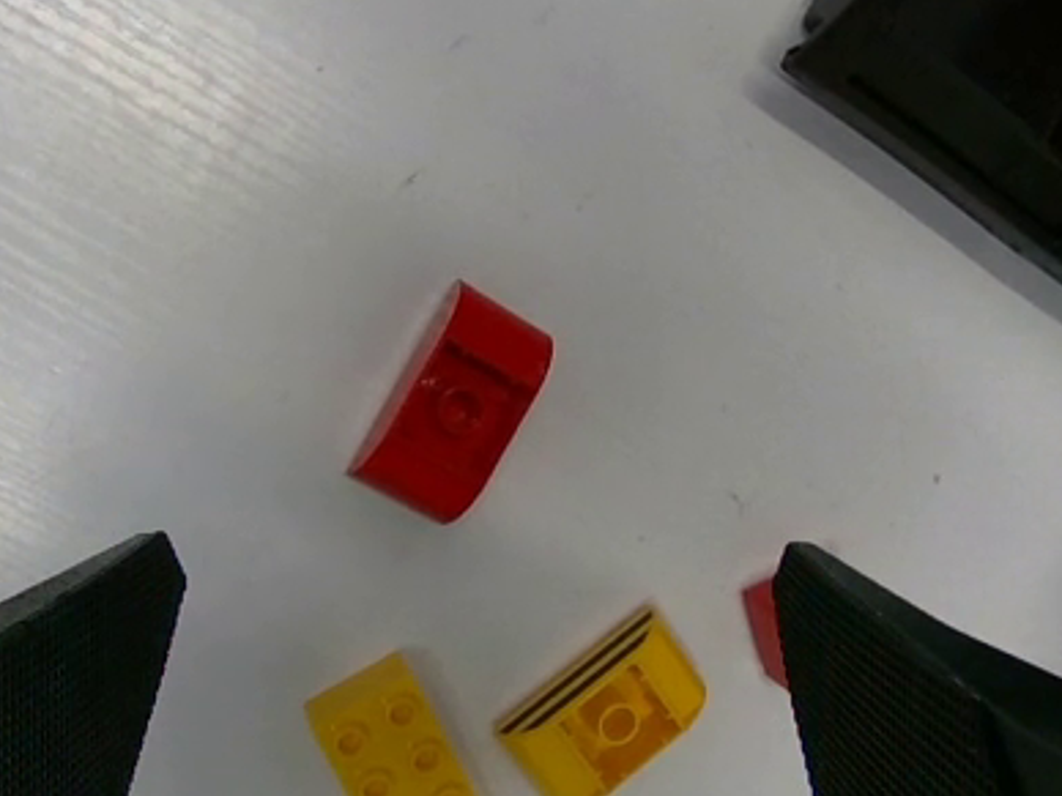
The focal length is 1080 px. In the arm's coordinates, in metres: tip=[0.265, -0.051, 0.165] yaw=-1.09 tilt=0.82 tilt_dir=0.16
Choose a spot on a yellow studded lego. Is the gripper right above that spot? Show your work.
Yellow studded lego: pixel (406, 772)
Going straight down, the gripper lands at: (318, 433)
Offset right in the picture ≈ 0.021 m
Offset up in the picture ≈ -0.096 m
Picture right, in the arm's axes = (cos(yaw), sin(yaw)) = (cos(-1.09), sin(-1.09)) = (0.462, -0.887)
Picture up, in the arm's axes = (-sin(yaw), cos(yaw)) = (0.887, 0.462)
Move = offset right × picture right + offset up × picture up = 0.021 × (0.462, -0.887) + (-0.096) × (0.887, 0.462) = (-0.075, -0.063) m
New position = tip + move = (0.265, -0.051) + (-0.075, -0.063) = (0.190, -0.114) m
Length of the move = √((-0.075)² + (-0.063)²) = 0.098 m
Lined up (within 0.02 m)? 0.098 ≥ 0.02, so no
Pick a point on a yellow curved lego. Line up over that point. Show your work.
Yellow curved lego: pixel (606, 712)
Going straight down, the gripper lands at: (318, 433)
Offset right in the picture ≈ 0.080 m
Offset up in the picture ≈ -0.084 m
Picture right, in the arm's axes = (cos(yaw), sin(yaw)) = (cos(-1.09), sin(-1.09)) = (0.462, -0.887)
Picture up, in the arm's axes = (-sin(yaw), cos(yaw)) = (0.887, 0.462)
Move = offset right × picture right + offset up × picture up = 0.080 × (0.462, -0.887) + (-0.084) × (0.887, 0.462) = (-0.038, -0.110) m
New position = tip + move = (0.265, -0.051) + (-0.038, -0.110) = (0.227, -0.161) m
Length of the move = √((-0.038)² + (-0.110)²) = 0.116 m
Lined up before the move (within 0.02 m)? 0.116 ≥ 0.02, so no
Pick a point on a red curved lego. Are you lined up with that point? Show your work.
Red curved lego: pixel (452, 403)
Going straight down, the gripper lands at: (318, 433)
Offset right in the picture ≈ 0.034 m
Offset up in the picture ≈ 0.009 m
Picture right, in the arm's axes = (cos(yaw), sin(yaw)) = (cos(-1.09), sin(-1.09)) = (0.462, -0.887)
Picture up, in the arm's axes = (-sin(yaw), cos(yaw)) = (0.887, 0.462)
Move = offset right × picture right + offset up × picture up = 0.034 × (0.462, -0.887) + 0.009 × (0.887, 0.462) = (0.024, -0.026) m
New position = tip + move = (0.265, -0.051) + (0.024, -0.026) = (0.289, -0.077) m
Length of the move = √(0.024² + (-0.026)²) = 0.035 m
Lined up (within 0.02 m)? 0.035 ≥ 0.02, so no
